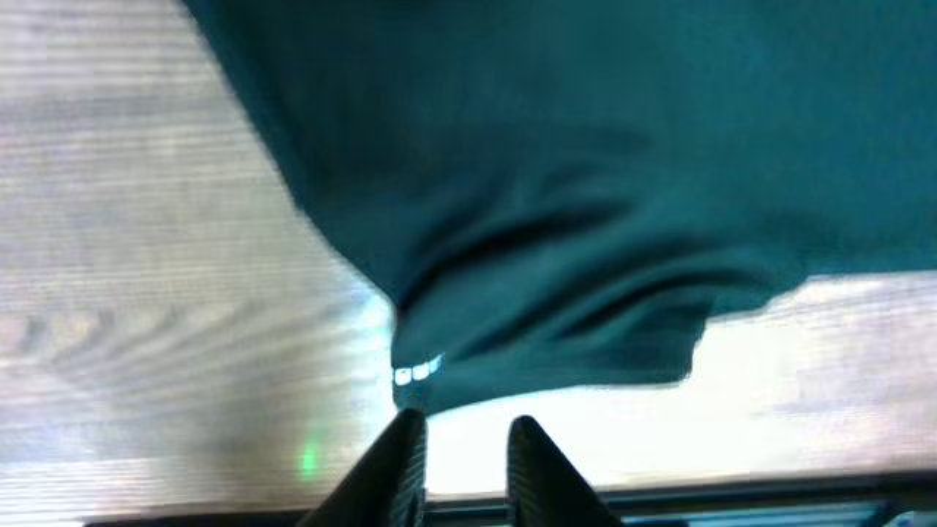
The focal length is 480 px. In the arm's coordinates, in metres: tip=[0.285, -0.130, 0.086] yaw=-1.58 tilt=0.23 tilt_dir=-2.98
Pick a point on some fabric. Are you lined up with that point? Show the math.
Fabric: pixel (587, 167)
Where the gripper would land: (457, 196)
Gap right in the image ≈ 0.044 m
Gap up in the image ≈ 0.011 m
Image right, in the arm's axes = (cos(yaw), sin(yaw)) = (cos(-1.58), sin(-1.58)) = (-0.009, -1.000)
Image up, in the arm's axes = (-sin(yaw), cos(yaw)) = (1.000, -0.009)
Move = gap right × image right + gap up × image up = 0.044 × (-0.009, -1.000) + 0.011 × (1.000, -0.009) = (0.011, -0.044) m
New position = tip + move = (0.285, -0.130) + (0.011, -0.044) = (0.296, -0.174) m
Length of the move = √(0.011² + (-0.044)²) = 0.045 m
Lined up (within 0.02 m)? 0.045 ≥ 0.02, so no
